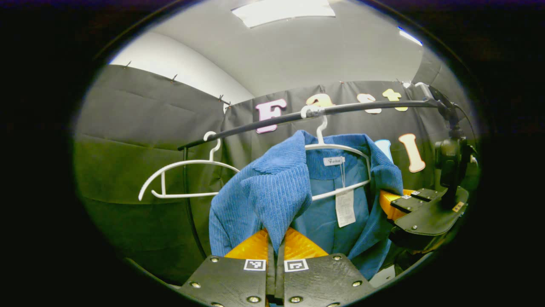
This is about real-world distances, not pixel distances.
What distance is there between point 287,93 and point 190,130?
913 mm

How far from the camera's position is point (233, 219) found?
153mm

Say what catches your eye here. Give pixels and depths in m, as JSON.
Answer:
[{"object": "blue corduroy jacket", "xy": [272, 192], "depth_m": 0.128}]

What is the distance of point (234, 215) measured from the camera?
0.155 metres

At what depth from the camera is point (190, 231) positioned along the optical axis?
2.285ft

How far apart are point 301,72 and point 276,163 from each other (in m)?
2.654

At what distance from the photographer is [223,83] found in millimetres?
1820

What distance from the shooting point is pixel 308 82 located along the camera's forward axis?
232.7cm

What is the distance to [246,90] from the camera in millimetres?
2465

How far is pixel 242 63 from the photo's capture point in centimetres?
179.3

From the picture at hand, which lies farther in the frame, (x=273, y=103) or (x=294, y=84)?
(x=294, y=84)

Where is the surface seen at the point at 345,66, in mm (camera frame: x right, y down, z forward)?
(1302, -1800, 1676)

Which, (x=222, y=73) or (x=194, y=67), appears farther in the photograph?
(x=222, y=73)

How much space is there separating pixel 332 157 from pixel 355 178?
0.221 ft

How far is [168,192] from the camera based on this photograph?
669mm

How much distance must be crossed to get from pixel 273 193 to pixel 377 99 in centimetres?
117.1

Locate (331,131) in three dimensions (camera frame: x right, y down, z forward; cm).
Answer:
(39.3, -17.9, 85.1)

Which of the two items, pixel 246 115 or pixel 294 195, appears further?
pixel 246 115
